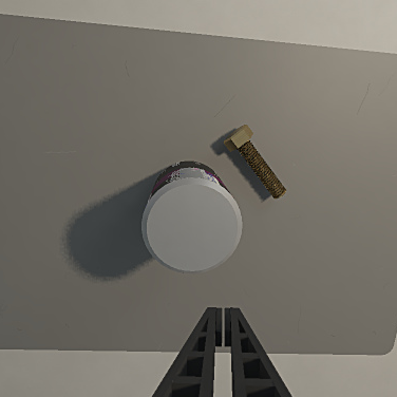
hand lined up w/ the can to within 1 centimetre? No.
hand lined up w/ the bolt to within 2.8 centimetres? No.
Along the direction of approach, how far does the bolt lie ahead of the tips? 21.5 centimetres.
How far does the can lie from the point of view of this shot? 24.3 centimetres.
